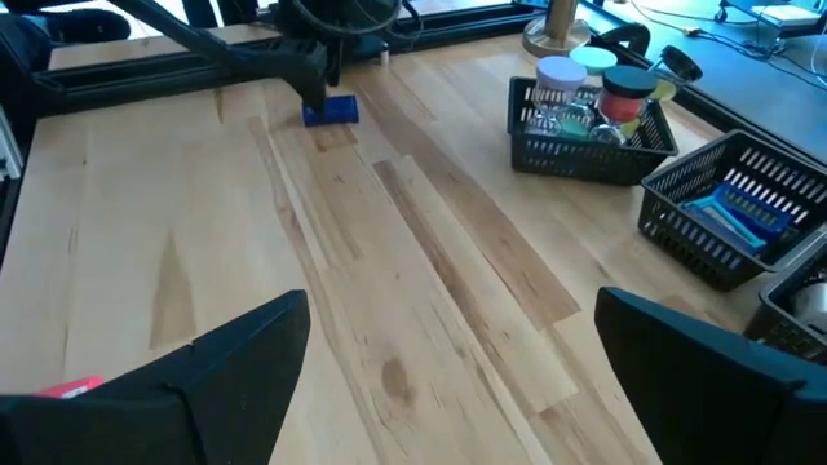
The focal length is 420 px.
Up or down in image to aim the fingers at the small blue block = Up
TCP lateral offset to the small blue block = 4 in to the left
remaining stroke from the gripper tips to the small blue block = 16 in
